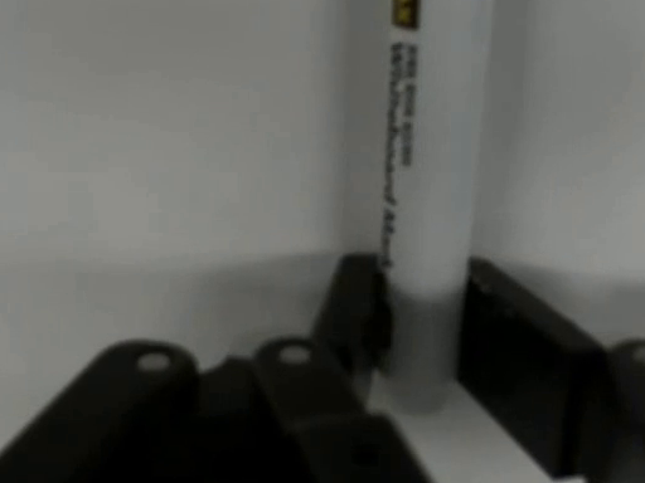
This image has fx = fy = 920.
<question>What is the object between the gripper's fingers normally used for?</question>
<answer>Writing or drawing</answer>
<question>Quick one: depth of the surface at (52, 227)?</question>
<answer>16 cm</answer>
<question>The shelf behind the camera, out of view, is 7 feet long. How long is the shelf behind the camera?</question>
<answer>7 feet</answer>
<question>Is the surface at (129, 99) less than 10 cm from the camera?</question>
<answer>No</answer>
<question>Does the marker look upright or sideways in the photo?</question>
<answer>Upright</answer>
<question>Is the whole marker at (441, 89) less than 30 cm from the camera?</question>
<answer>Yes</answer>
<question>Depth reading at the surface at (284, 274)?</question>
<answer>17 cm</answer>
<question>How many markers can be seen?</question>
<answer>There is one marker.</answer>
